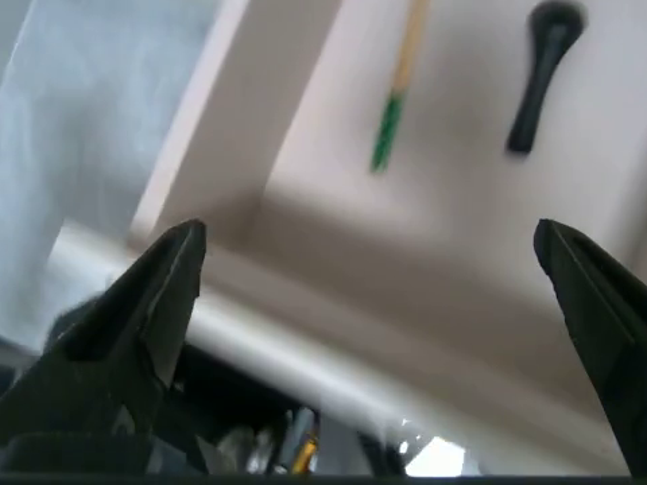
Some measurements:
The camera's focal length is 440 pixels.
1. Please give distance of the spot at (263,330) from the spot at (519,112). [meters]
0.298 m.
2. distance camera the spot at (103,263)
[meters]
0.272 m.
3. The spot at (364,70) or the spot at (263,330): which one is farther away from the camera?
The spot at (364,70).
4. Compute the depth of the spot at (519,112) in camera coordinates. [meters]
0.382 m.
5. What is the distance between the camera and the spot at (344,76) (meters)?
0.423 m.
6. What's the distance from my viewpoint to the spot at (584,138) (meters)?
0.374 m.
